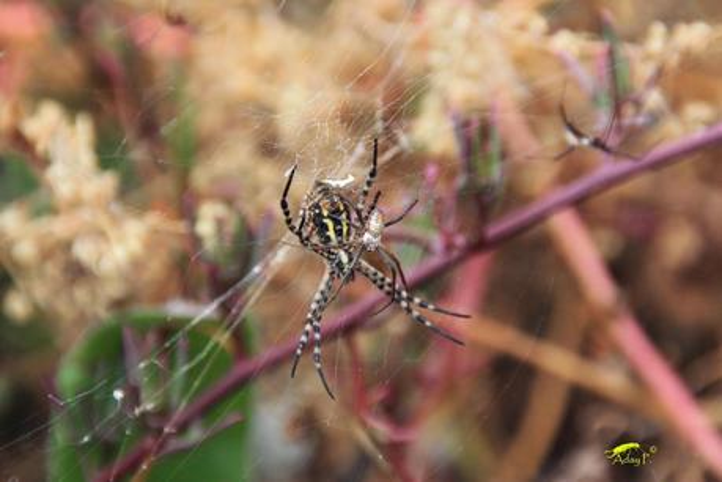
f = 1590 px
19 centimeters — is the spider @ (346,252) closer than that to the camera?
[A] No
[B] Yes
[A] No
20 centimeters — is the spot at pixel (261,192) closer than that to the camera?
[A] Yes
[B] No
[B] No
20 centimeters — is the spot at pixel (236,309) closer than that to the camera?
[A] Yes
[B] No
[B] No
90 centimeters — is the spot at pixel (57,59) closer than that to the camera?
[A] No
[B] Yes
[B] Yes
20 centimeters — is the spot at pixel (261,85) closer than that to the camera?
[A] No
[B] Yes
[A] No
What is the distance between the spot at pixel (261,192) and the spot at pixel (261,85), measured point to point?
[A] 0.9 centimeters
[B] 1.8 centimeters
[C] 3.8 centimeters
[C] 3.8 centimeters
